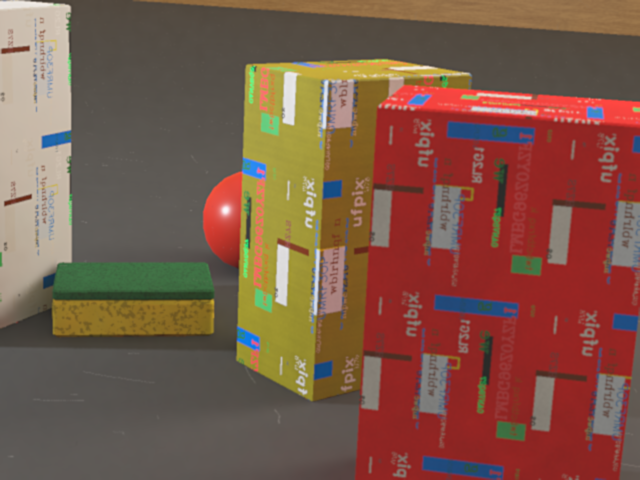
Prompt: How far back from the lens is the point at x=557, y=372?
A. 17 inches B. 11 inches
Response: A

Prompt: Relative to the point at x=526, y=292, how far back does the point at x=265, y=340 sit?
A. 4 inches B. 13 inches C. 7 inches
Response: C

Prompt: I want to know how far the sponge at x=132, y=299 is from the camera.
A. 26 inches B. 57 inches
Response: A

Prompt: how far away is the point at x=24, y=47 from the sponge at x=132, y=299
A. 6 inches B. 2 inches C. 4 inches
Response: A

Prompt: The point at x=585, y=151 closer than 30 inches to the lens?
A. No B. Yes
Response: B

